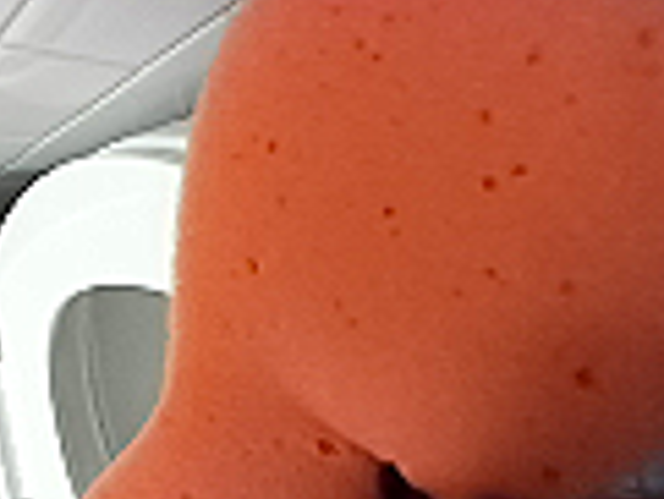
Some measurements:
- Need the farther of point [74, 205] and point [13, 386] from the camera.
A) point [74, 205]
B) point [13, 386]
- B
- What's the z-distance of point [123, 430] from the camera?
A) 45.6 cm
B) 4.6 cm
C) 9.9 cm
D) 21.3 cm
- A
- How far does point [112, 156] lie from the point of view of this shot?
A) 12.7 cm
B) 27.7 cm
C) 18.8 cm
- B
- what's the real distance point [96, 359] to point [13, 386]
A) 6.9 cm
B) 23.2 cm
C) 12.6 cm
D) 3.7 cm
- A
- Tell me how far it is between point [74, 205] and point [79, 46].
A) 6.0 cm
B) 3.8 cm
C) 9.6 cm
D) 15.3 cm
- C
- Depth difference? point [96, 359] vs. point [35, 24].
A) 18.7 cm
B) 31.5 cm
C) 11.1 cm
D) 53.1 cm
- A
